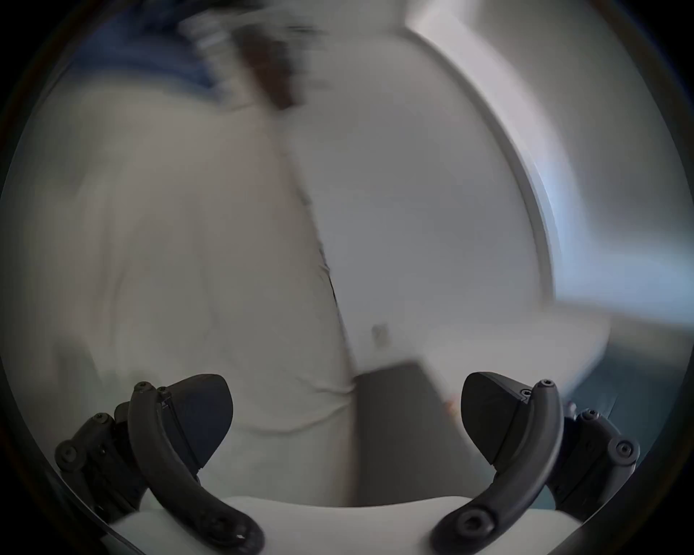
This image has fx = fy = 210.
> Range to the point at column 270, row 347 (feet)? Leave out the unit.
1.3
> Tell me the distance between the camera and the point at column 312, row 138. I need it in feet. Leave out the unit.
4.7
> What's the range from the camera to the point at column 319, row 124 (feet)? Leave out the unit.
4.7
> What's the depth of the point at column 472, row 262 in this frame (feet)? Leave out the unit.
4.6
> Distance between the point at column 332, row 283 and the point at column 466, row 246 please
I need it in feet. Leave out the unit.
3.5
> How far does the camera sit from the point at column 332, row 283 (feet)? Leave out the unit.
4.7
> depth of the point at column 423, row 301
I need it in feet. Leave out the unit.
4.7
